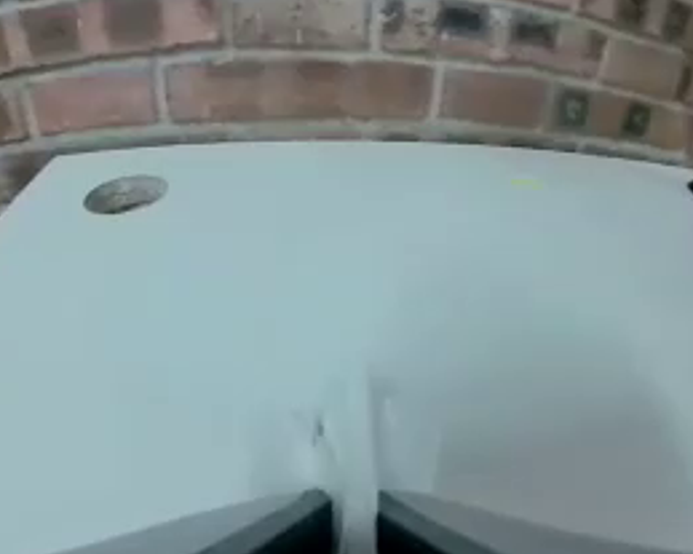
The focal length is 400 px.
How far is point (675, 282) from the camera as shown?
230mm

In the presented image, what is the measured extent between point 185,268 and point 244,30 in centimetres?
21.3

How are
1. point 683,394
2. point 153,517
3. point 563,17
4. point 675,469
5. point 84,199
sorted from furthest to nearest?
point 563,17 > point 84,199 > point 683,394 > point 675,469 > point 153,517

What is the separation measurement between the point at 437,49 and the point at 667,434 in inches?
13.00

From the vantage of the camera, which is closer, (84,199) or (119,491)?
(119,491)

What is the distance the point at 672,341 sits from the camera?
0.185 metres

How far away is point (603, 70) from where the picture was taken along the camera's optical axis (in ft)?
1.179

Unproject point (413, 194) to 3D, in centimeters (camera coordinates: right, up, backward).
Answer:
(4.8, 5.9, -28.3)

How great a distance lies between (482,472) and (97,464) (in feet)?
0.431

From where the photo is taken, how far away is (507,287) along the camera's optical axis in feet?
0.682

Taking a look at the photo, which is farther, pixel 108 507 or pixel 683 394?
pixel 683 394

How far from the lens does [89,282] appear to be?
185 millimetres

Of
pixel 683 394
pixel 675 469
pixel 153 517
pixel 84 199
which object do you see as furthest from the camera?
pixel 84 199

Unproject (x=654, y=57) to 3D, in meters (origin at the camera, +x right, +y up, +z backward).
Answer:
(0.337, 0.242, -0.355)

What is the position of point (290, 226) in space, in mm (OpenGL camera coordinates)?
(-33, 30, -237)

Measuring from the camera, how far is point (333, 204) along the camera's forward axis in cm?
26.2

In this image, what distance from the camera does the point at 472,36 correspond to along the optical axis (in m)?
0.324

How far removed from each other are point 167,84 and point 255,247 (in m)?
0.194

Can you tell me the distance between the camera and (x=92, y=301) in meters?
0.175

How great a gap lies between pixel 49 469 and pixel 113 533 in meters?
0.035

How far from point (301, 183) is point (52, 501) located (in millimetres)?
236

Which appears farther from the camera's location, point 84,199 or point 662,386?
point 84,199

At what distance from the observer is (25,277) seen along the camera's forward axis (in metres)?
0.184
